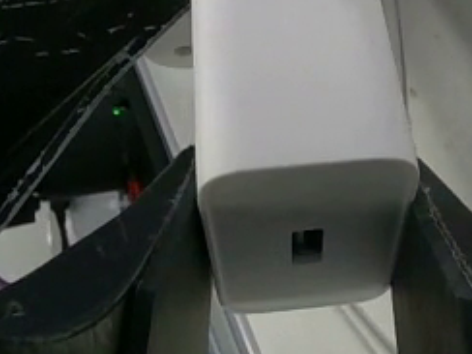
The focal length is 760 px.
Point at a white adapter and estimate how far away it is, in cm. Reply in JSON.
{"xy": [304, 147], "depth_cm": 10.3}
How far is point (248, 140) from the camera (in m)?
0.104
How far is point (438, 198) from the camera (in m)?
0.114
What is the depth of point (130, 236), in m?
0.098
